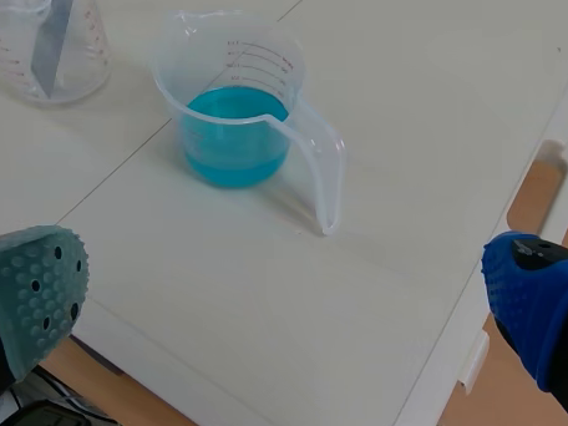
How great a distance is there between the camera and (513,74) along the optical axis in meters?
0.443

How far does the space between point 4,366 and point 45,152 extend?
12.72 inches

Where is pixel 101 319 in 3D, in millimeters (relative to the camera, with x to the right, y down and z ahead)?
(-113, 67, 312)

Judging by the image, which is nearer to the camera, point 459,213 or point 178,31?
point 178,31

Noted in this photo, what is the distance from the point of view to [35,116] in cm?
39.8

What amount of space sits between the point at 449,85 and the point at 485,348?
23.7 centimetres

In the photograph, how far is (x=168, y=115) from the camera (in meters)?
0.404

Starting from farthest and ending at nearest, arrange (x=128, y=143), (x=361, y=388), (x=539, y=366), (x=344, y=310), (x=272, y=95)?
(x=128, y=143) → (x=272, y=95) → (x=344, y=310) → (x=361, y=388) → (x=539, y=366)

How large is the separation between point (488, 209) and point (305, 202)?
141 mm

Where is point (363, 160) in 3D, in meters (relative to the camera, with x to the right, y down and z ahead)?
(0.063, -0.042, 0.384)

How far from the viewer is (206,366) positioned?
0.974 ft

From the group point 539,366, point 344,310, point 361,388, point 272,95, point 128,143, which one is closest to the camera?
point 539,366

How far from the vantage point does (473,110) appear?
0.417 m

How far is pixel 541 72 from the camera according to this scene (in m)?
0.446

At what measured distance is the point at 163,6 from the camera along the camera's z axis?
47.6cm

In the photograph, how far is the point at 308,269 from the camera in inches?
13.09

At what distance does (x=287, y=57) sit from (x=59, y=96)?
187 mm

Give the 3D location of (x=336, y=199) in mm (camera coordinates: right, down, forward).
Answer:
(37, -9, 341)

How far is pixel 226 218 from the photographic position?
35.3 cm

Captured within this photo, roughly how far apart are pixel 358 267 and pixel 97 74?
25.9 centimetres

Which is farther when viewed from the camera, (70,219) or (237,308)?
(70,219)

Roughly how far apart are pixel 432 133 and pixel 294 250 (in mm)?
161

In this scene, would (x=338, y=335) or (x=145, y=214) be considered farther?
(x=145, y=214)
